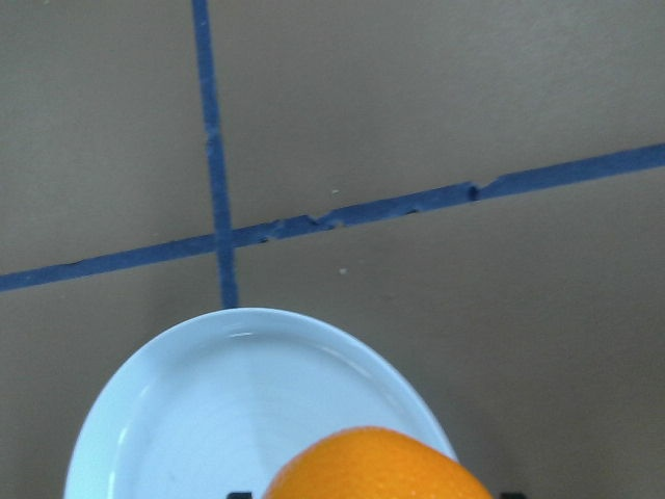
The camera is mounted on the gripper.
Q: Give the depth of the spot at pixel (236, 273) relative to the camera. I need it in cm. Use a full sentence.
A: The scene depth at the spot at pixel (236, 273) is 24.7 centimeters.
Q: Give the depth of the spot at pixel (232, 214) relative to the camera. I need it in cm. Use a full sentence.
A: The scene depth at the spot at pixel (232, 214) is 25.3 centimeters.
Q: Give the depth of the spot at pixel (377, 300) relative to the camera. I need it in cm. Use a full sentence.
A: The scene depth at the spot at pixel (377, 300) is 22.5 centimeters.
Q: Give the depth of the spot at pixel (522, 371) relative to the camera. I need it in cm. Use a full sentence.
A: The scene depth at the spot at pixel (522, 371) is 20.4 centimeters.
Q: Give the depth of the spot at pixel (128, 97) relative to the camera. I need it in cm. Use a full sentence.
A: The scene depth at the spot at pixel (128, 97) is 28.5 centimeters.
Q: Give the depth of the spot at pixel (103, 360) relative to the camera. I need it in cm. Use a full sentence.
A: The scene depth at the spot at pixel (103, 360) is 26.0 centimeters.
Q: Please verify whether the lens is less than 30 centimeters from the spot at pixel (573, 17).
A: Yep
